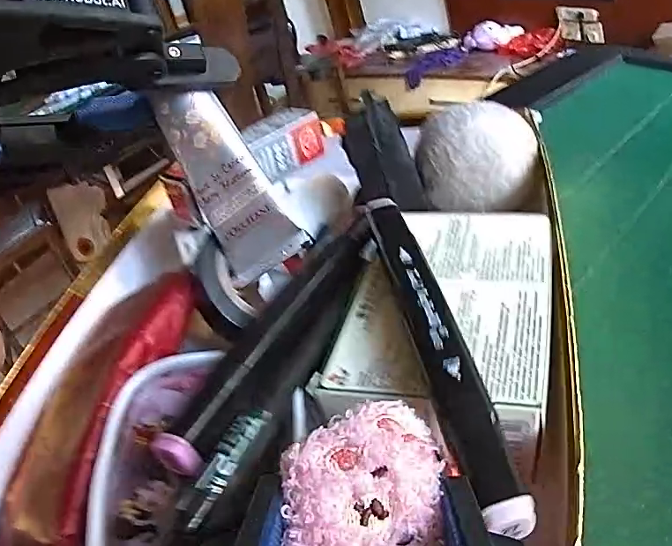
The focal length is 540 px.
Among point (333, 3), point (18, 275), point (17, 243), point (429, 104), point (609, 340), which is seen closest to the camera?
point (609, 340)

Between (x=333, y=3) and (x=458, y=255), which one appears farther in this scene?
(x=333, y=3)

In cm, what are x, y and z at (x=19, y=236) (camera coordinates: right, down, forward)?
(-102.3, -15.2, 155.7)

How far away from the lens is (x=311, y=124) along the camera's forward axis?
0.991ft

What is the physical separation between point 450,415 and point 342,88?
7.493 feet

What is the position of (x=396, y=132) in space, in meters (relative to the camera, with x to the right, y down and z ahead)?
(0.027, -0.065, 0.243)

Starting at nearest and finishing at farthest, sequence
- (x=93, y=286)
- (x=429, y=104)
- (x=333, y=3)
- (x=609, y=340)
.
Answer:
1. (x=609, y=340)
2. (x=93, y=286)
3. (x=429, y=104)
4. (x=333, y=3)

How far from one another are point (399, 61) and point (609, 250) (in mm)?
2204

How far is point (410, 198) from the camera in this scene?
24.2 centimetres

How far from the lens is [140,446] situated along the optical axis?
14.9 centimetres

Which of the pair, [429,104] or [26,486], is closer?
[26,486]

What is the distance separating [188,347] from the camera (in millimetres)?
208

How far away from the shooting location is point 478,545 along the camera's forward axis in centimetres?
8.4

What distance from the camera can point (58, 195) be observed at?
1984 millimetres

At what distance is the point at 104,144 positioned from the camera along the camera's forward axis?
20.1 cm

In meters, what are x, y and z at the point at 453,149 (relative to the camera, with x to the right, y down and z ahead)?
(0.057, -0.062, 0.260)

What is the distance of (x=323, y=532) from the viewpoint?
103 millimetres

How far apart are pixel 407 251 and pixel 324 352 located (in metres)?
0.044

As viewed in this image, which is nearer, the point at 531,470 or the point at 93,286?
the point at 531,470

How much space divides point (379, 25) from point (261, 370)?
2633mm

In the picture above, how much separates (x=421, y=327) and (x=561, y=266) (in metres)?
0.074

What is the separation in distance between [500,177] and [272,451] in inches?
7.12

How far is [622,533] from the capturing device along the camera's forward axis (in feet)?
0.464
